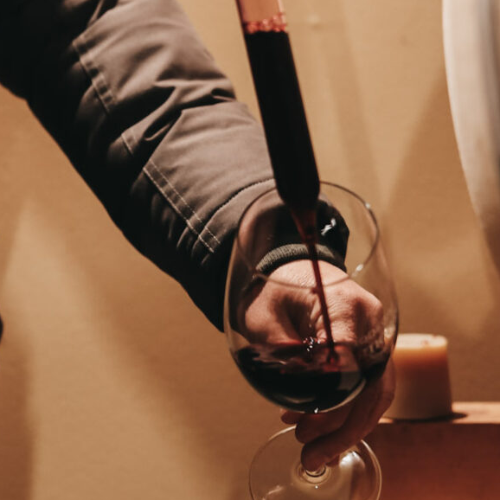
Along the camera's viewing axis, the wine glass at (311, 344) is 0.695 m out.
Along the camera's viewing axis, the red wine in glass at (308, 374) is 0.700 m out.
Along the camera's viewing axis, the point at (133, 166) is 0.916 m out.
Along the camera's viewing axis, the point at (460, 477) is 0.943 m out.
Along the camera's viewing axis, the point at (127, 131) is 0.920 m out.
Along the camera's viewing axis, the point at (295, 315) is 0.700 m out.
